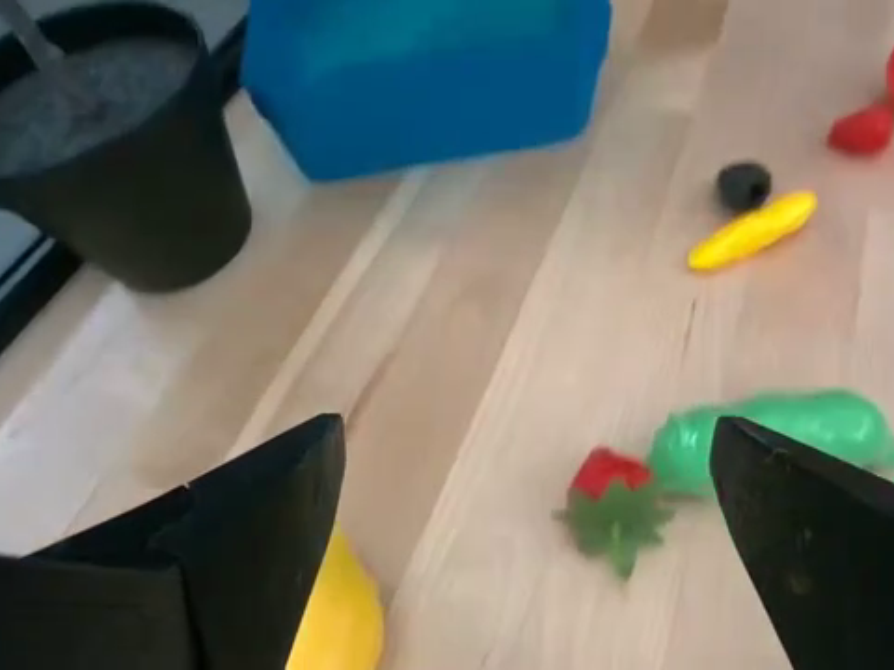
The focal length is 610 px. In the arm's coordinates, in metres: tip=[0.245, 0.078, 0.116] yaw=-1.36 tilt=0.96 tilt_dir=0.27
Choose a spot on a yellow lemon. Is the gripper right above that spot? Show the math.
Yellow lemon: at (341, 629)
Going straight down, the gripper lands at: (528, 596)
Gap right in the picture ≈ -0.057 m
Gap up in the picture ≈ -0.015 m
Picture right, in the arm's axes = (cos(yaw), sin(yaw)) = (cos(-1.36), sin(-1.36)) = (0.209, -0.978)
Picture up, in the arm's axes = (-sin(yaw), cos(yaw)) = (0.978, 0.209)
Move = gap right * picture right + gap up * picture up = -0.057 * (0.209, -0.978) + (-0.015) * (0.978, 0.209) = (-0.027, 0.053) m
New position = tip + move = (0.245, 0.078) + (-0.027, 0.053) = (0.218, 0.131) m
Distance to move = sqrt((-0.027)^2 + 0.053^2) = 0.059 m
Lined up (within 0.02 m)? 0.059 >= 0.02, so no
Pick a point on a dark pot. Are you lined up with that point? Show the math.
Dark pot: at (138, 201)
Going straight down, the gripper lands at: (528, 596)
Gap right in the picture ≈ -0.154 m
Gap up in the picture ≈ 0.146 m
Picture right, in the arm's axes = (cos(yaw), sin(yaw)) = (cos(-1.36), sin(-1.36)) = (0.209, -0.978)
Picture up, in the arm's axes = (-sin(yaw), cos(yaw)) = (0.978, 0.209)
Move = gap right * picture right + gap up * picture up = -0.154 * (0.209, -0.978) + 0.146 * (0.978, 0.209) = (0.111, 0.181) m
New position = tip + move = (0.245, 0.078) + (0.111, 0.181) = (0.356, 0.259) m
Distance to move = sqrt(0.111^2 + 0.181^2) = 0.212 m
Lined up (within 0.02 m)? 0.212 >= 0.02, so no
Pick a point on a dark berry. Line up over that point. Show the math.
Dark berry: at (744, 179)
Going straight down, the gripper lands at: (528, 596)
Gap right in the picture ≈ 0.113 m
Gap up in the picture ≈ 0.177 m
Picture right, in the arm's axes = (cos(yaw), sin(yaw)) = (cos(-1.36), sin(-1.36)) = (0.209, -0.978)
Picture up, in the arm's axes = (-sin(yaw), cos(yaw)) = (0.978, 0.209)
Move = gap right * picture right + gap up * picture up = 0.113 * (0.209, -0.978) + 0.177 * (0.978, 0.209) = (0.197, -0.074) m
New position = tip + move = (0.245, 0.078) + (0.197, -0.074) = (0.442, 0.004) m
Distance to move = sqrt(0.197^2 + (-0.074)^2) = 0.210 m
Lined up before the move (within 0.02 m)? 0.210 >= 0.02, so no
